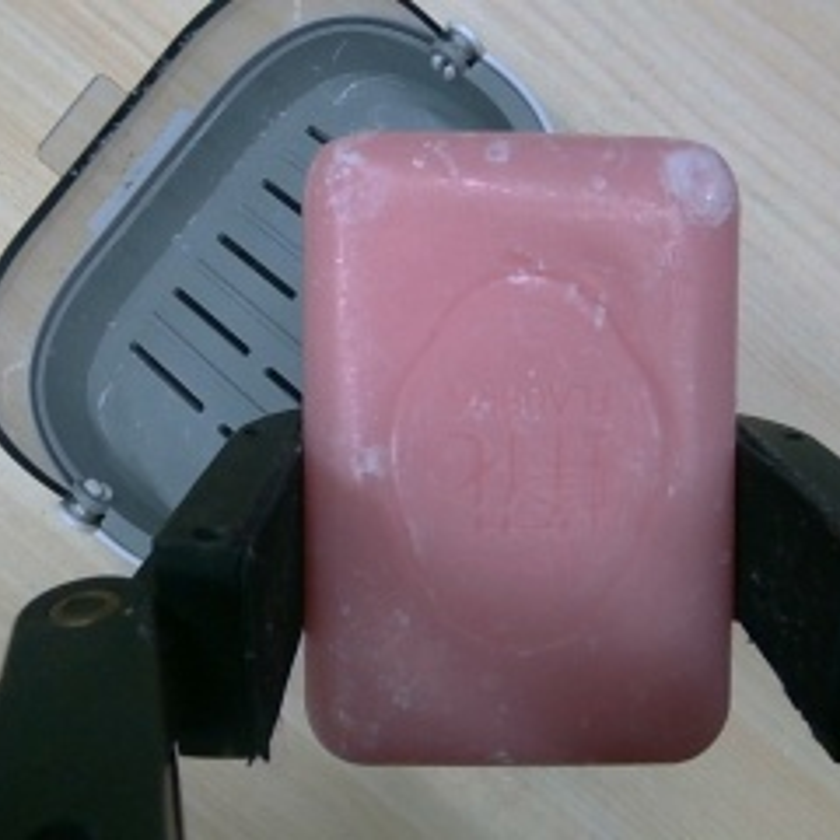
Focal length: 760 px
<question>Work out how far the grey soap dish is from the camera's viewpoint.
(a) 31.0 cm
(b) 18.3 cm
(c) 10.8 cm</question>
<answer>b</answer>
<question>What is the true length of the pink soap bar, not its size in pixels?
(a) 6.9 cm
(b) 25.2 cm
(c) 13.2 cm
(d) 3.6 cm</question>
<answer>a</answer>
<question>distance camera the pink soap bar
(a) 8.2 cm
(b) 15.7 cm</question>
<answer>a</answer>
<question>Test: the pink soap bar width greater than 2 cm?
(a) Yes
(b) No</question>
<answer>a</answer>
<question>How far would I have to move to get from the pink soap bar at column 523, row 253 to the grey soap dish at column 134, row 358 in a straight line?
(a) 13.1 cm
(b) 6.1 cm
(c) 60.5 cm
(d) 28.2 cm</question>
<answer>a</answer>
